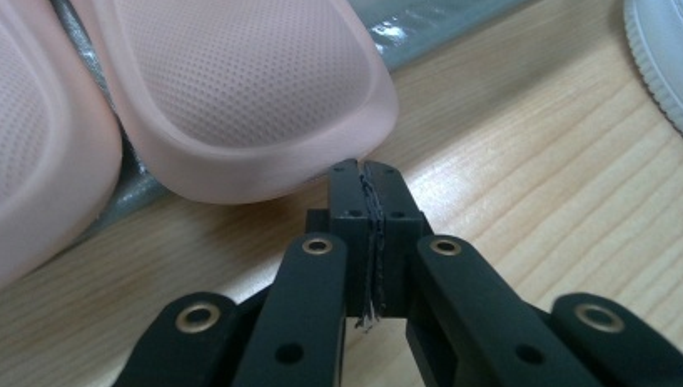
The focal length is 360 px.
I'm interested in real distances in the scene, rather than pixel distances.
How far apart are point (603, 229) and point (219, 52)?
0.492ft

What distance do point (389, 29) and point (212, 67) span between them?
104mm

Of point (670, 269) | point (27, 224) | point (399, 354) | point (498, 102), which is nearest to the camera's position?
point (27, 224)

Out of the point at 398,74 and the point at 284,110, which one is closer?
the point at 284,110

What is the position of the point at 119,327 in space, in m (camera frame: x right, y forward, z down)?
(-0.068, 0.108, 0.041)

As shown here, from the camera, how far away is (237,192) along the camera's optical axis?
0.105 m

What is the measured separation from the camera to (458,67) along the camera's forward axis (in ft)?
0.567

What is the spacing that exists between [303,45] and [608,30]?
181 mm

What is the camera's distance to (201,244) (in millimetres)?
123

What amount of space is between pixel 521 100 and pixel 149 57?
15.2 cm

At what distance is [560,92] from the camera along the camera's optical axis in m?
0.171

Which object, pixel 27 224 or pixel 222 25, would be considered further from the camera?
pixel 222 25

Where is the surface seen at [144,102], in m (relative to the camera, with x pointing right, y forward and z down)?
(-0.057, 0.104, -0.026)

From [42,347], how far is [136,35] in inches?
3.88

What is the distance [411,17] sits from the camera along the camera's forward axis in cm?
18.3

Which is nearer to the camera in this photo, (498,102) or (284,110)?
(284,110)

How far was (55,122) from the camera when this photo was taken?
3.98 inches

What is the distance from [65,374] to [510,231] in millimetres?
150

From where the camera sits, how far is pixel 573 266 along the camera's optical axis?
13.0 centimetres

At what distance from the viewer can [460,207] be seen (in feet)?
0.450

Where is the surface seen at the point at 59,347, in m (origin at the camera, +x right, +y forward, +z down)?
(-0.083, 0.105, 0.046)

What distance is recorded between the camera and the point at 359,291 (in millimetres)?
77

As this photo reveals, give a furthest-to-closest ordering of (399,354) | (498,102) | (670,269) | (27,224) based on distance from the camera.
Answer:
(498,102) > (670,269) > (399,354) > (27,224)
